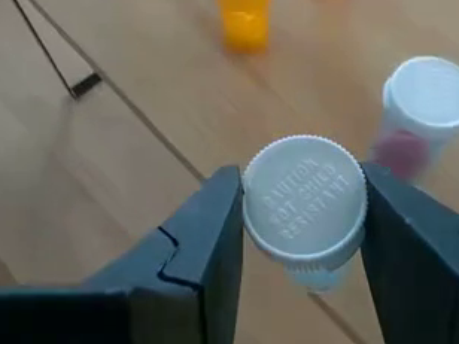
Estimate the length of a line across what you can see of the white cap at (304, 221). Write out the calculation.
True span ≈ 2.6 cm
Edges: (304, 136), (304, 270)
Apparent span = 270 − 136 = 134 px
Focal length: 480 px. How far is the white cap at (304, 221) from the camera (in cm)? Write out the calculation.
Distance from the camera = focal length × true span ÷ apparent span = 480 × 2.6 ÷ 134 = 9.3 cm
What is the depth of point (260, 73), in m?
0.225
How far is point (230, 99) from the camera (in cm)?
21.9
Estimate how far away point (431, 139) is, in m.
0.145
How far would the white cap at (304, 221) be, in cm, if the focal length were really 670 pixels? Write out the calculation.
Distance from the camera = focal length × true span ÷ apparent span = 670 × 2.6 ÷ 134 = 13.0 cm
